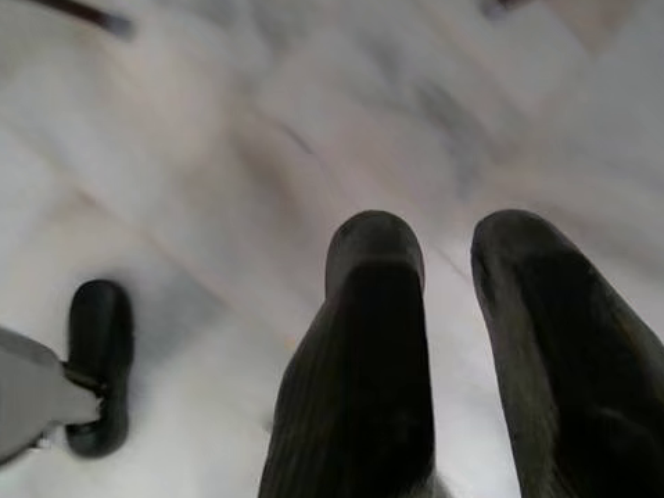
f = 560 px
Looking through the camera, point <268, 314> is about 0.652 m away.
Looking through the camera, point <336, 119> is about 0.662 m away.
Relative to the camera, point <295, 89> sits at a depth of 0.669 m.
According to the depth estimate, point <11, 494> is 0.676 m from the camera.
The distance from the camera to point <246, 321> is 0.653 m.
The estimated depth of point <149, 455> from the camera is 0.657 m.
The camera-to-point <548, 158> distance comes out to 0.642 m.
